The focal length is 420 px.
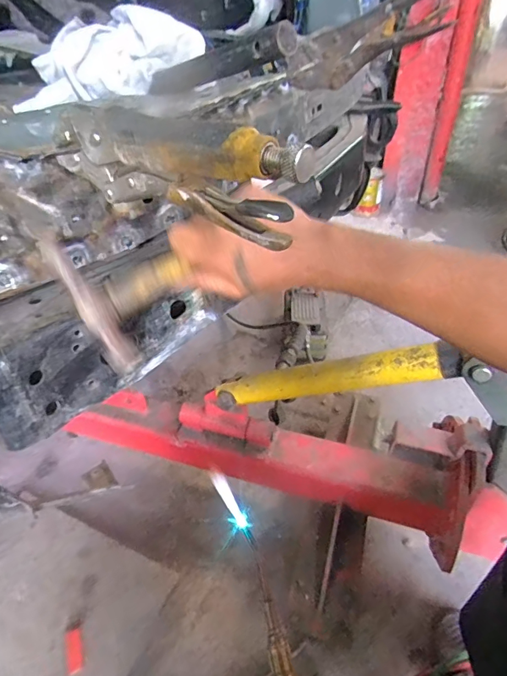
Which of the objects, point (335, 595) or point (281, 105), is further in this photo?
point (335, 595)

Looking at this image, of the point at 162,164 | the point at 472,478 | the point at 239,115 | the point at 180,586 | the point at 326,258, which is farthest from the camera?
the point at 180,586

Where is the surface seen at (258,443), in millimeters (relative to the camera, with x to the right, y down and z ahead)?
(10, 212, 837)

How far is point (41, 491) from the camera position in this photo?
3.270 ft

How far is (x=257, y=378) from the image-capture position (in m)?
0.753

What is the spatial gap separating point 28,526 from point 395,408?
94.7cm

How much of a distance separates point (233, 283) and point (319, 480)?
0.592 meters

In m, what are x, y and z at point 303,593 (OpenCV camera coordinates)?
(0.088, 0.448, 0.730)

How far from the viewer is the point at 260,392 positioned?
0.756 metres

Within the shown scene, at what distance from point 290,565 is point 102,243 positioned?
0.691 meters

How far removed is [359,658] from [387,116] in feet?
3.615

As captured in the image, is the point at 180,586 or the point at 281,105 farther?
the point at 180,586

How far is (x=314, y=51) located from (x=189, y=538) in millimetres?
939

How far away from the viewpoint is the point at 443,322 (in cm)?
31.4

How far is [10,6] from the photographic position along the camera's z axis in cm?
120.8

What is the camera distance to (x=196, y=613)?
822mm

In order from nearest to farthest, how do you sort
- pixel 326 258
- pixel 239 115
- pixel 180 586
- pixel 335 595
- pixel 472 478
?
pixel 326 258
pixel 239 115
pixel 472 478
pixel 335 595
pixel 180 586

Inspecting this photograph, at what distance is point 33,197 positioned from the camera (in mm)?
322

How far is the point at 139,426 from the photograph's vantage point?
0.921 m

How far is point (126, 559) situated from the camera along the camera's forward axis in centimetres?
82.5

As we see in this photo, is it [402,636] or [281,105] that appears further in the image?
[402,636]

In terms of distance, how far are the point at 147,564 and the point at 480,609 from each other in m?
0.586

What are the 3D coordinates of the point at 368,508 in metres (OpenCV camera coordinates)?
(0.225, 0.333, 0.816)
